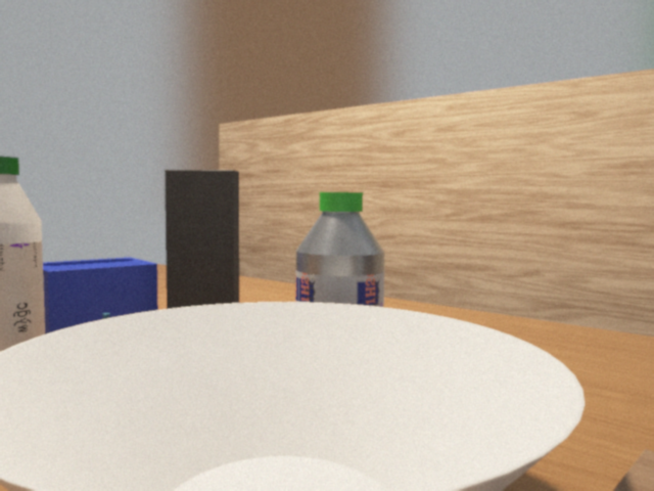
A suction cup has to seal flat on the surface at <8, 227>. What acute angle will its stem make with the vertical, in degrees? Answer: 89°
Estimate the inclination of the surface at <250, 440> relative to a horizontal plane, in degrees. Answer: 48°
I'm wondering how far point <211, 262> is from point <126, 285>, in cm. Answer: 8.5 cm
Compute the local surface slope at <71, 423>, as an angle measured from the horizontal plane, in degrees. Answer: 49°
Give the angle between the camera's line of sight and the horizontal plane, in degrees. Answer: 5°
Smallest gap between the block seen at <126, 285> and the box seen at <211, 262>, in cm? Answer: 1.5 cm
